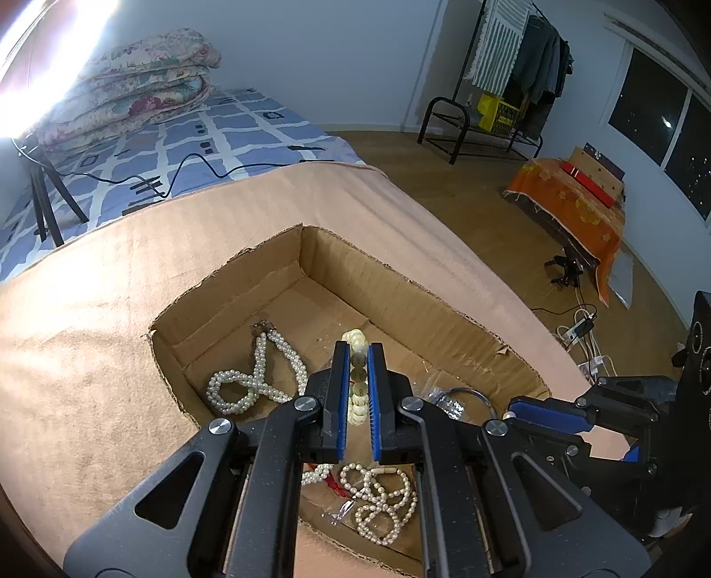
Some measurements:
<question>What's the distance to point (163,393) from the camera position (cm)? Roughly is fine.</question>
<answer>~17cm</answer>
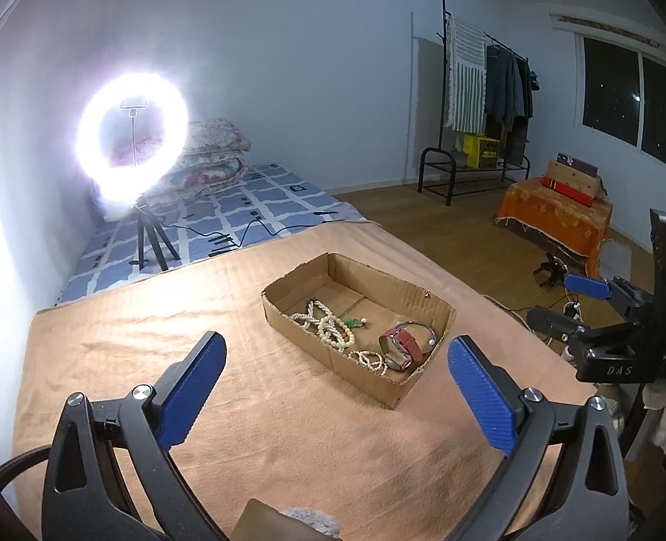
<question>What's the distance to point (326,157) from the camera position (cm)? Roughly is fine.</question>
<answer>~182cm</answer>
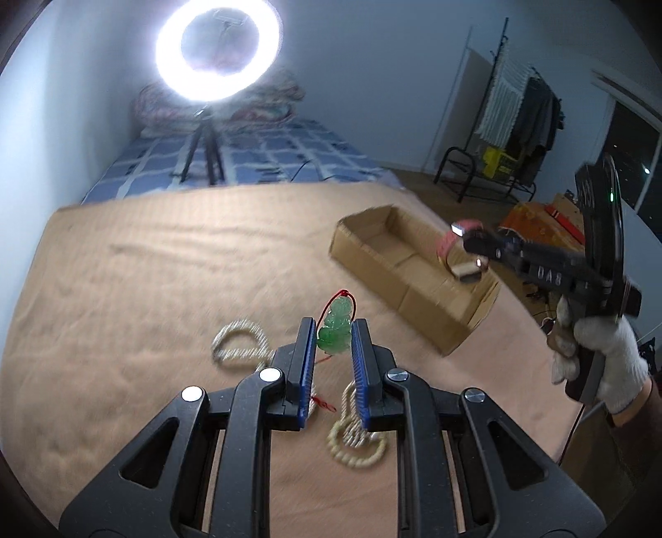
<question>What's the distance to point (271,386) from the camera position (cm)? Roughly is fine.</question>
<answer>~7cm</answer>
